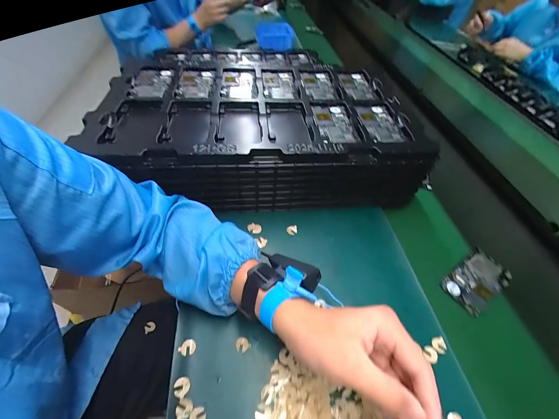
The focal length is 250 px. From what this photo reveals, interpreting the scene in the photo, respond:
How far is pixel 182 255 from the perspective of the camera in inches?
12.98

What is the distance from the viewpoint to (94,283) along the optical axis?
0.622 metres

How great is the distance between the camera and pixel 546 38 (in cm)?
112.2

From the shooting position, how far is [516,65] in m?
1.169

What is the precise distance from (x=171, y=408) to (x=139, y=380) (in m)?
0.258

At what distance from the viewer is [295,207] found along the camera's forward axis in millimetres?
469

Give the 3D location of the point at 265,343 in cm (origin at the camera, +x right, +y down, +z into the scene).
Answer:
(-1.8, 17.2, 32.5)

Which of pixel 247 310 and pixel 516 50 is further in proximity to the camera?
pixel 516 50

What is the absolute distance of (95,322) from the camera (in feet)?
1.600

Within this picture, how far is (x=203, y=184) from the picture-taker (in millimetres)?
403

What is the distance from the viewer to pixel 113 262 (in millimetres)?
338

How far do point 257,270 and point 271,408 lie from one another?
15.3 centimetres

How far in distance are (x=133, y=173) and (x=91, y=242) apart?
0.124 m

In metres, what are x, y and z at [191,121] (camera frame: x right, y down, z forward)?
(-0.158, -0.158, 0.453)

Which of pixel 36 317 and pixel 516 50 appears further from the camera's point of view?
pixel 516 50

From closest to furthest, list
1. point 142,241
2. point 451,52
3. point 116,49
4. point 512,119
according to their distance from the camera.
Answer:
point 142,241 < point 116,49 < point 512,119 < point 451,52

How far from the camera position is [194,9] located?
0.855 meters

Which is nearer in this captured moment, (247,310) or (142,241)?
(247,310)

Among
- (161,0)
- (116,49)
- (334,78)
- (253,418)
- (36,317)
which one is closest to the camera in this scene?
(36,317)

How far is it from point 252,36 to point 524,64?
3.986 feet

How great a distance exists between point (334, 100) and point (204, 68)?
0.922ft

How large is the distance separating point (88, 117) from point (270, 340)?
1.387ft

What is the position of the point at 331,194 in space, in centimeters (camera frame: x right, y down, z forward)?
(9.2, -2.8, 44.9)
